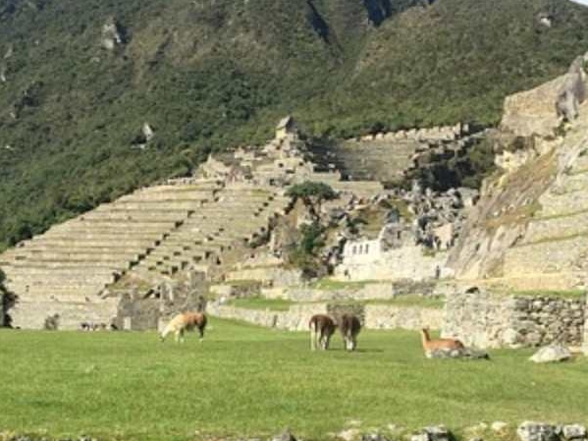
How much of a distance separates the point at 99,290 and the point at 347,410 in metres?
53.9

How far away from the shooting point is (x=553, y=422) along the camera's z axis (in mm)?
11225

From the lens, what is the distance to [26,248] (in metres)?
74.8

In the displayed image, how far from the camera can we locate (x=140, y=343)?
22057 mm

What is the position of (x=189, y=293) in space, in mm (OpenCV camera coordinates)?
(-5039, 3514, 50661)

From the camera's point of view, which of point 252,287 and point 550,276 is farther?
point 252,287

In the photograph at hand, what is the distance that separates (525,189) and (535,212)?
26.7ft

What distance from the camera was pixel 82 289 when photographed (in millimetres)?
64618

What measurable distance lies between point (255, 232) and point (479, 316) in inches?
2168

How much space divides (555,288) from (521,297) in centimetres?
747

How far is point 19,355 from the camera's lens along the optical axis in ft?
56.7

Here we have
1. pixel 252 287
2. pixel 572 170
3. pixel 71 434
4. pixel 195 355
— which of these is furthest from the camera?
pixel 252 287

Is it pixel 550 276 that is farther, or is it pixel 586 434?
pixel 550 276

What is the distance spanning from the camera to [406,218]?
2921 inches

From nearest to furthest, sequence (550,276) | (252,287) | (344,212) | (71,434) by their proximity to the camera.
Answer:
(71,434) → (550,276) → (252,287) → (344,212)

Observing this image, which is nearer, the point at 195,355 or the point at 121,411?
the point at 121,411

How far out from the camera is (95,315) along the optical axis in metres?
53.7

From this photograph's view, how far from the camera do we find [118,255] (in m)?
70.7

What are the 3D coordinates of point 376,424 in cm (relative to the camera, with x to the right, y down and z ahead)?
(86, 212, 1090)

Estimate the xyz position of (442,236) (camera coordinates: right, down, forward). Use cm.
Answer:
(765, 81, 5383)

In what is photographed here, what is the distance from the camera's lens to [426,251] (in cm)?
5170

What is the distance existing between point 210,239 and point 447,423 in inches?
2558

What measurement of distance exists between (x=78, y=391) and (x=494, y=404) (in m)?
4.90
